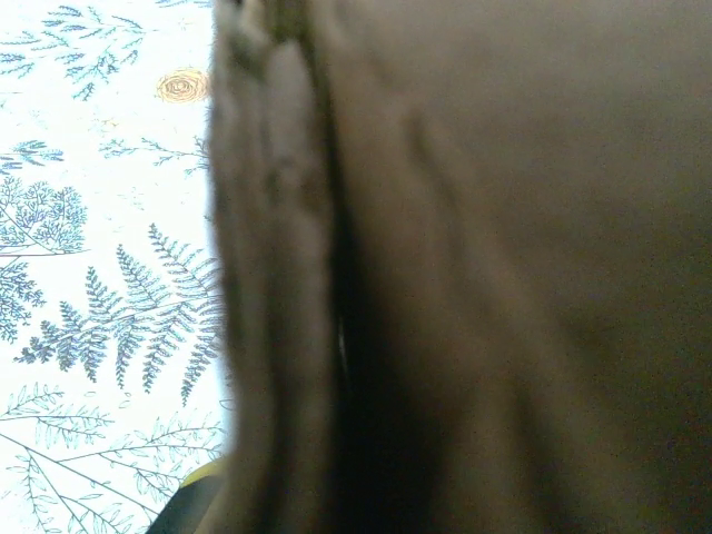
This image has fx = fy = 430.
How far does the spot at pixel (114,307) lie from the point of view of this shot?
I'd say 21.4 centimetres.
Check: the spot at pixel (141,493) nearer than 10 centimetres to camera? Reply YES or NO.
NO
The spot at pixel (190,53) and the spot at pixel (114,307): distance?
They're about 19.3 centimetres apart.
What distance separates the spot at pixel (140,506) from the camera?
Looks like 17.5 centimetres.
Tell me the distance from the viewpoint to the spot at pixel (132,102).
27.9 centimetres or so.
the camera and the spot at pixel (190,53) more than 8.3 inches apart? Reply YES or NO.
YES
